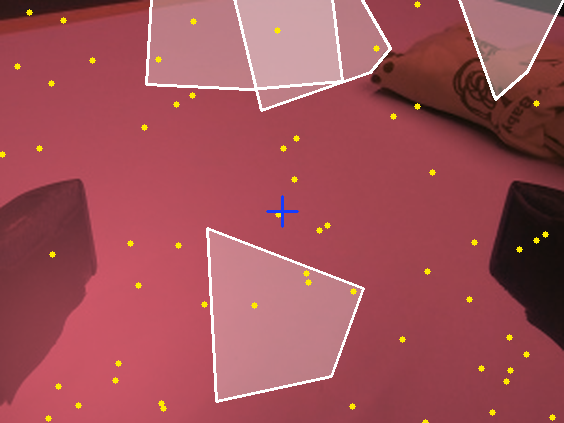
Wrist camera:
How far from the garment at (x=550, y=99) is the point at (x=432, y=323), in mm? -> Approx. 152 millimeters.
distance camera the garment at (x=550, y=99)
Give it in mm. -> Approx. 223 millimeters.
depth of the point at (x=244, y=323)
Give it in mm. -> Approx. 143 millimeters.
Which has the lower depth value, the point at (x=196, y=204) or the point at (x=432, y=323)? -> The point at (x=432, y=323).
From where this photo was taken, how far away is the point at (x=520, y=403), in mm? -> Approx. 133 millimeters.
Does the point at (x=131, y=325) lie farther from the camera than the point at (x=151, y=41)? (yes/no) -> No.
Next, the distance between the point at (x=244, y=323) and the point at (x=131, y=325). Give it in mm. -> Approx. 39 millimeters.
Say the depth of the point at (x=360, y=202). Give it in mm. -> Approx. 199 millimeters.
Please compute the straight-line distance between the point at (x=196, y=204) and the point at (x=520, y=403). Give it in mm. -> Approx. 144 millimeters.
